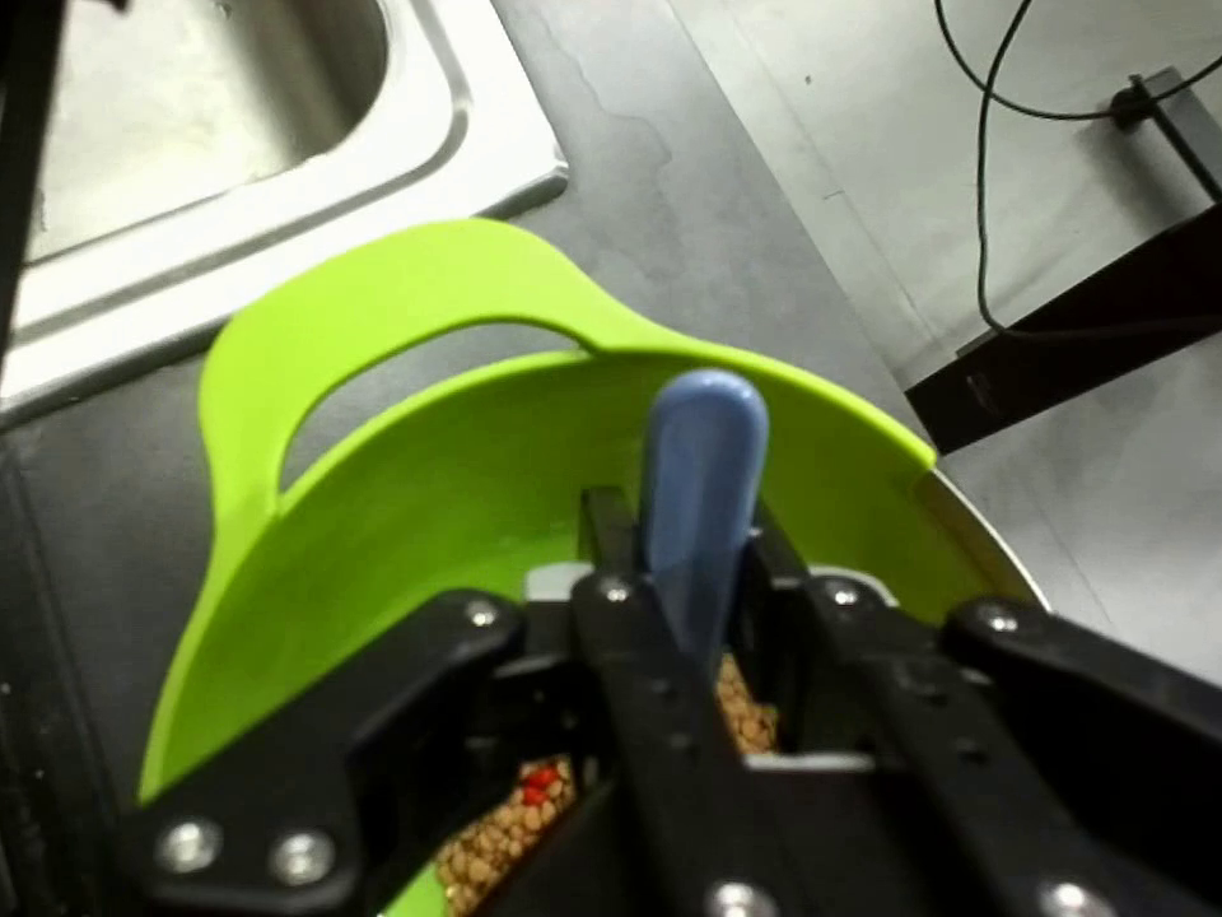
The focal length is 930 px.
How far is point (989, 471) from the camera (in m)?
1.277
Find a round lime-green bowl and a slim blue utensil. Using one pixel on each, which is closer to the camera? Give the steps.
Round lime-green bowl: at (434, 510), depth ≈ 22.8 cm
Slim blue utensil: at (709, 438), depth ≈ 14.2 cm
Comparison: 14.2 < 22.8
Closer: slim blue utensil
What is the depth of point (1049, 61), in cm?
143.1
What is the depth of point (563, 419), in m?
0.216
